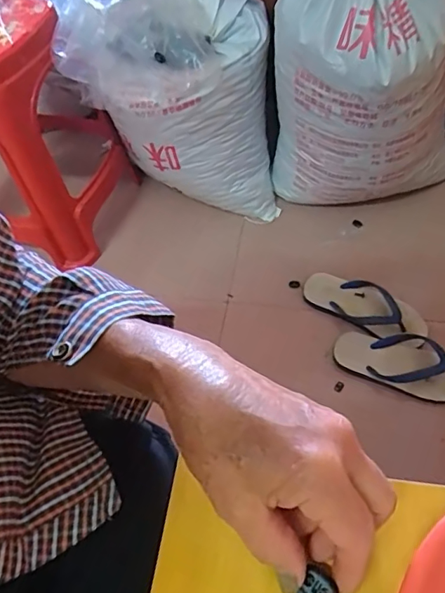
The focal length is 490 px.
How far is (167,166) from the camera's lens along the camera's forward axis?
0.995 m

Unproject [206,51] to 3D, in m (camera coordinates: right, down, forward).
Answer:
(-0.028, -0.424, 0.828)

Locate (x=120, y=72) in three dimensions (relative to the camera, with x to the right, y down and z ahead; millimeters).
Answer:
(-180, -398, 857)

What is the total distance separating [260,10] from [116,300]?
81.2cm

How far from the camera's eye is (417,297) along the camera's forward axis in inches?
36.68

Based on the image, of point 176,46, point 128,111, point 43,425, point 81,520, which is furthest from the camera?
point 128,111

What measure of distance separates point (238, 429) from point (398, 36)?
0.718m

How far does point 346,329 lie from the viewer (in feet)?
2.954

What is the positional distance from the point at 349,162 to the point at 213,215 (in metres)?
0.318

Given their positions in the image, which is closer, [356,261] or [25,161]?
[25,161]

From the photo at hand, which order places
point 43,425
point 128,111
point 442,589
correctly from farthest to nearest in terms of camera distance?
point 128,111
point 43,425
point 442,589

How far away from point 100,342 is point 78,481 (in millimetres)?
124

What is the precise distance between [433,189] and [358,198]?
0.620 feet

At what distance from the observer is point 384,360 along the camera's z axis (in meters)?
0.871

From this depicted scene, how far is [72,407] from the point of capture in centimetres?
38.6

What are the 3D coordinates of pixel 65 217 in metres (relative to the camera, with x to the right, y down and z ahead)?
(-0.301, -0.153, 0.951)

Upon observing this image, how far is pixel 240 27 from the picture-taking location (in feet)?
2.919

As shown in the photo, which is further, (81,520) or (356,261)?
(356,261)

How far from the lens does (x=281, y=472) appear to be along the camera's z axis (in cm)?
22.4

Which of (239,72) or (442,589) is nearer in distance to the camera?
(442,589)

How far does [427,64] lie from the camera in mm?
734

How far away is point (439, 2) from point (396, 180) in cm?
31.2

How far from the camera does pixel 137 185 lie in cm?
111.8
